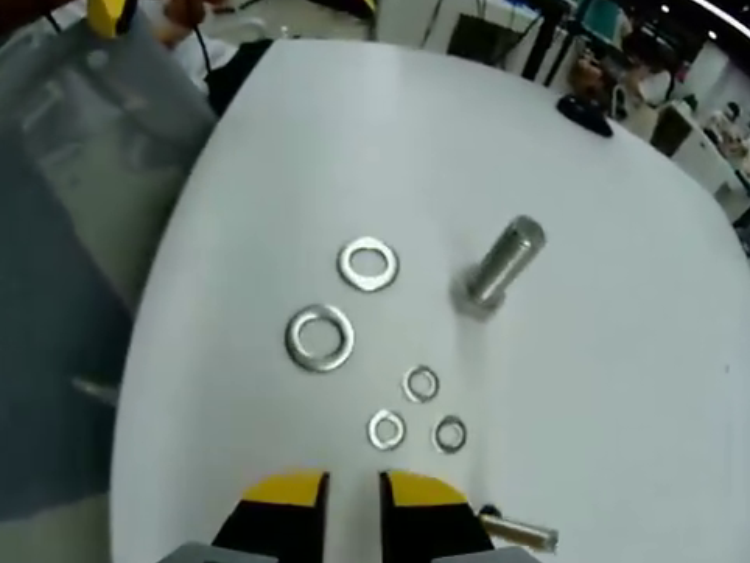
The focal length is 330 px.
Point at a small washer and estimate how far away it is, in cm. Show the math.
Location: (369, 283)
Edge pixels: (348, 244), (388, 284)
Apparent size = √((388 − 348)² + (284 − 244)²) = 57 px
Physical size ≈ 3.4 cm
Depth = focal length × physical size / apparent size = 330 × 3.4 / 57 = 19.7 cm
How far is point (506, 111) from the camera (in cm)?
28.7
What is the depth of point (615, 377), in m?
0.17
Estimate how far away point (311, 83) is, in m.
0.28
